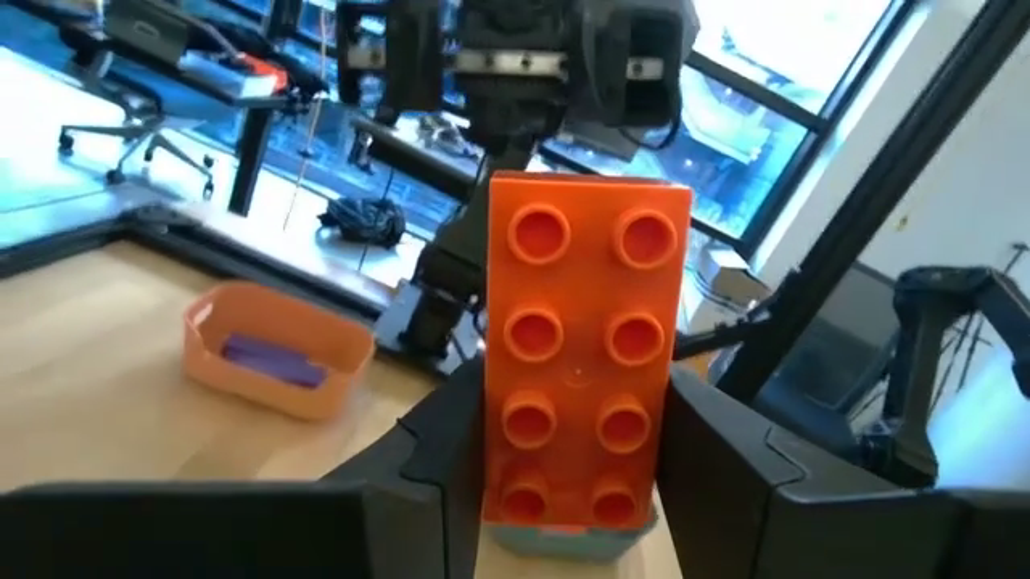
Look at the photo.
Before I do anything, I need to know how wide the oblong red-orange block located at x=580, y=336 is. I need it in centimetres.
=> around 3.1 cm
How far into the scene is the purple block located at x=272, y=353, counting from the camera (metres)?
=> around 0.515 m
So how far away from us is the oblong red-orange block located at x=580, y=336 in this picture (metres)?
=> around 0.088 m
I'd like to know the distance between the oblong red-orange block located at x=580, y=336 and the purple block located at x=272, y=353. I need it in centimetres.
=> around 50.0 cm
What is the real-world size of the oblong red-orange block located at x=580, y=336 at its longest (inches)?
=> around 2.5 in
